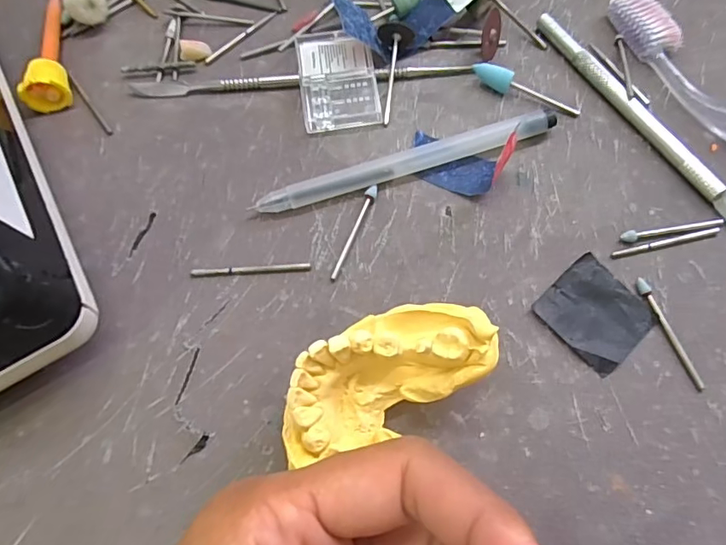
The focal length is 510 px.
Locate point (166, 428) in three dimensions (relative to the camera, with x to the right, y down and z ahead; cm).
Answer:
(-6.2, 5.0, 17.6)

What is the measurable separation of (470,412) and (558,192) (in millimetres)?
94

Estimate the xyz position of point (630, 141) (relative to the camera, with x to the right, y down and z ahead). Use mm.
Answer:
(114, -56, 202)

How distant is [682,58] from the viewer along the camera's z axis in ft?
0.711

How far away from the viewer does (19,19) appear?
26.6cm

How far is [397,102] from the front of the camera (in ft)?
0.727

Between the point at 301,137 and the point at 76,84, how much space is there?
0.343 feet

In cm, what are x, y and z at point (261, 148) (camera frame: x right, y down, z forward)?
(-4.1, -5.3, 21.9)

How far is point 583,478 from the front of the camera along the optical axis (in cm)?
15.6

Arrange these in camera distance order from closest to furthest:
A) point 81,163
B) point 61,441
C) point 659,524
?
point 659,524
point 61,441
point 81,163

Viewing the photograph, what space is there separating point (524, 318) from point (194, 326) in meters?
0.118

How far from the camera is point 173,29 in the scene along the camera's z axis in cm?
24.7

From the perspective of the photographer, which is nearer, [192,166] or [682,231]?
[682,231]

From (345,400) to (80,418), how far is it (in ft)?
0.291

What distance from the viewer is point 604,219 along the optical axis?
0.190 meters

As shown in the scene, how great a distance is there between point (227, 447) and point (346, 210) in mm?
94

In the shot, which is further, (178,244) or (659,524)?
(178,244)

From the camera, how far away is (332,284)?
0.191 metres

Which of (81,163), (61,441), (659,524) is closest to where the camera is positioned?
(659,524)

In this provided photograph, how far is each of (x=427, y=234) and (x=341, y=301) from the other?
0.138 ft

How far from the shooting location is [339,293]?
189 millimetres

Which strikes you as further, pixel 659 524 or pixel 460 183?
pixel 460 183

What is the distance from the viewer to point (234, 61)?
240 millimetres
